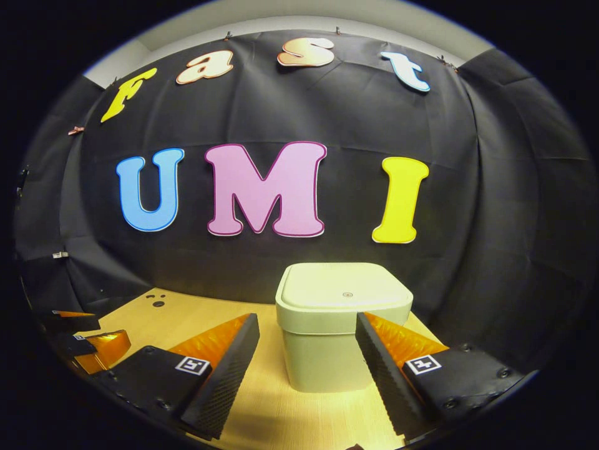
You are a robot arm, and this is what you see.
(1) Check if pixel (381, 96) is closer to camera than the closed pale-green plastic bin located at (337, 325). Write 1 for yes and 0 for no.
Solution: 0
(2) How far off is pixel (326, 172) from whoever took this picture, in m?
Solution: 0.563 m.
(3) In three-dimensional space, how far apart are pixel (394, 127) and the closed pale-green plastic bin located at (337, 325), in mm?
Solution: Estimated: 637 mm.
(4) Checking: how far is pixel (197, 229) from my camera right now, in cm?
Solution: Pixel (197, 229) sits about 60.0 cm away.
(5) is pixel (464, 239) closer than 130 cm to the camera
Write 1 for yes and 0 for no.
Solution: 1
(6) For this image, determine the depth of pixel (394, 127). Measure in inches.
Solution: I'd estimate 20.6 in.
